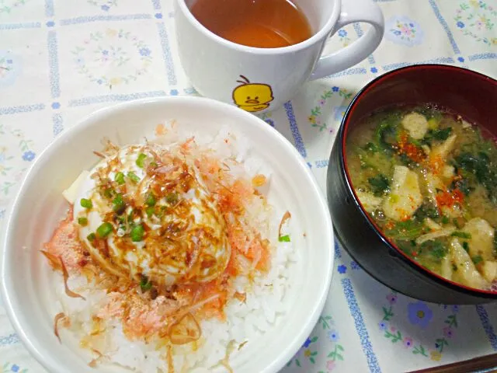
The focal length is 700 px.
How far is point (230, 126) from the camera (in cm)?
31.2
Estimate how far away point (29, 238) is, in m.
0.28
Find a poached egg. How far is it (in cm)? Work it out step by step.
Position in the image: (151, 217)
Endpoints: (88, 172), (224, 269)
Span in pixels = √((224 − 88)² + (269 − 172)²) = 167 px
Real span ≈ 6.7 cm
Depth = focal length × real span ÷ span in pixels = 700 × 6.7 ÷ 167 = 28.1 cm
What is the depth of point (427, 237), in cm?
31.2
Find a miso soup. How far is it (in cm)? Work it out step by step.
Position in the image: (430, 189)
Endpoints: (379, 112), (495, 289)
Span in pixels = √((495 − 379)² + (289 − 112)²) = 212 px
Real span ≈ 9.9 cm
Depth = focal length × real span ÷ span in pixels = 700 × 9.9 ÷ 212 = 32.7 cm
